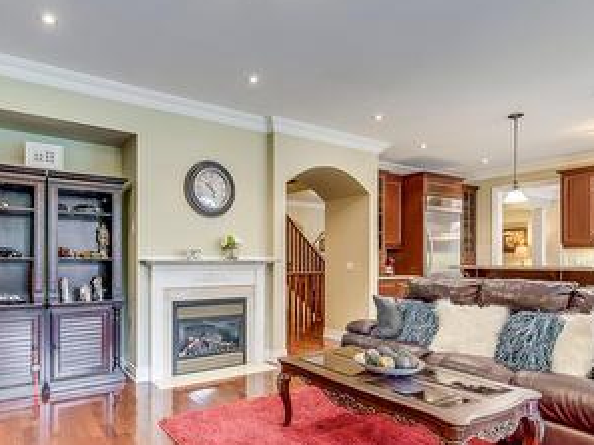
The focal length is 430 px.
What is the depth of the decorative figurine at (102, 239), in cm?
425.0
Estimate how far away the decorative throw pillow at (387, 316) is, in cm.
380.5
